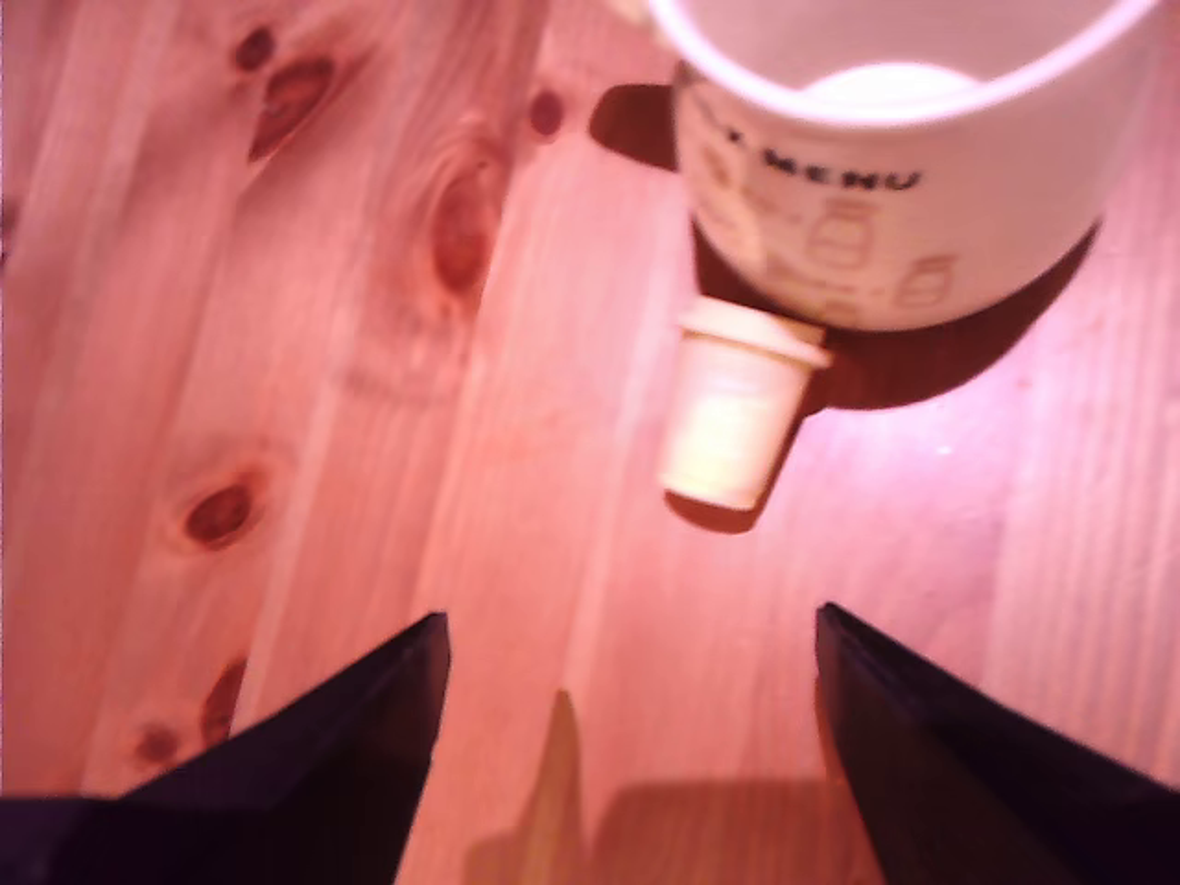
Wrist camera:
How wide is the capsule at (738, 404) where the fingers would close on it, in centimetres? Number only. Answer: 2.8
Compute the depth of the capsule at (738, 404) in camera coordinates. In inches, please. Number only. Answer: 7.2
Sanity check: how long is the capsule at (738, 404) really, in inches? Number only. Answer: 1.7
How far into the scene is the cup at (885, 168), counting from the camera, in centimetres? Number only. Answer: 12.9
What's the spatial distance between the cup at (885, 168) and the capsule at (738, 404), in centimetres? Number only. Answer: 6.5
